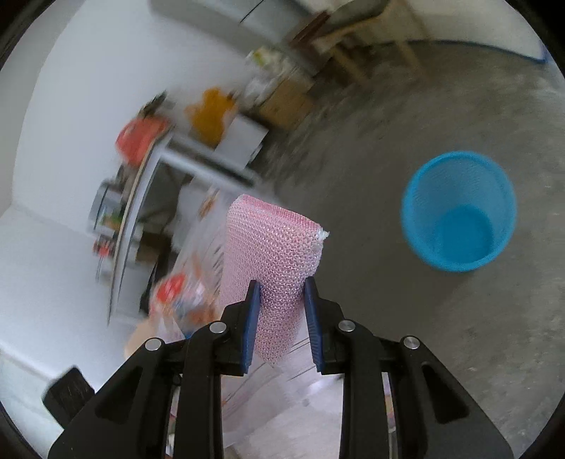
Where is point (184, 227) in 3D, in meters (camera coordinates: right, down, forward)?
(-0.642, -0.041, 1.365)

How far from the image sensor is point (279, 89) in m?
1.148

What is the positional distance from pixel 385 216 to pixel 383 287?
235 mm

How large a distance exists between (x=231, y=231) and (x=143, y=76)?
2.174 metres

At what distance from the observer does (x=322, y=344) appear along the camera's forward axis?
7.5cm

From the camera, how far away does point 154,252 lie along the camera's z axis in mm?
1658

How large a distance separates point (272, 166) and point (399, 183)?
942 mm

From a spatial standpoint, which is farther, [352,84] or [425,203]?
[352,84]

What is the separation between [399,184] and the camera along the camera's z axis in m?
0.651

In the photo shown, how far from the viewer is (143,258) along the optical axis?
64.73 inches

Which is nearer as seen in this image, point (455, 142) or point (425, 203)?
point (425, 203)

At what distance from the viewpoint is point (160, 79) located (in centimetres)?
136.8

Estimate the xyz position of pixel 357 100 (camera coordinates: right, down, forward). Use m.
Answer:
(0.407, -0.702, 0.947)

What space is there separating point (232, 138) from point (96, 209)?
110.8 centimetres

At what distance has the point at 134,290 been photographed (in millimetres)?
1576

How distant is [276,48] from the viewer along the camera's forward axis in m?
1.144

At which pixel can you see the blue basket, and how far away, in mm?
(459, 211), 443 mm

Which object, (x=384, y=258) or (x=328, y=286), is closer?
(x=384, y=258)
